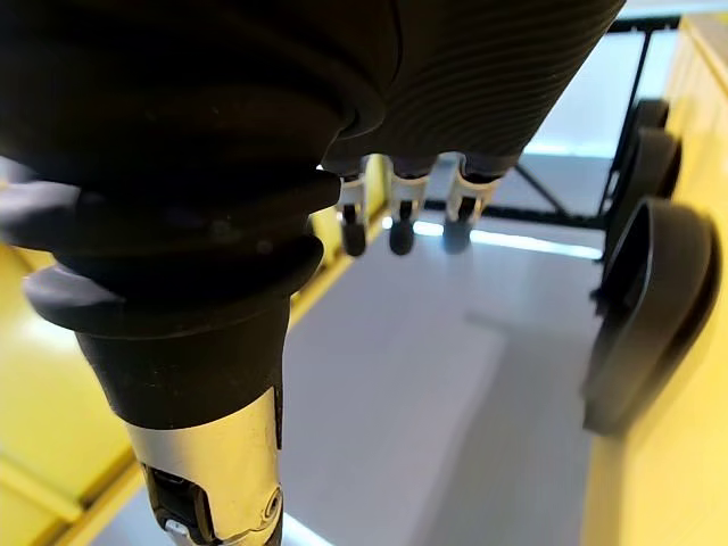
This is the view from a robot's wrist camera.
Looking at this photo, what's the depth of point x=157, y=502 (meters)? 0.084 m
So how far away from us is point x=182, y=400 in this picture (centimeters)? 7.1 cm
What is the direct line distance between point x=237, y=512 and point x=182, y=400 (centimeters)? 4.0 cm
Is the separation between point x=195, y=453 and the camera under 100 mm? yes
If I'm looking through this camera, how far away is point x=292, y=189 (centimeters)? 6.0 cm
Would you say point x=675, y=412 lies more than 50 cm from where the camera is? no
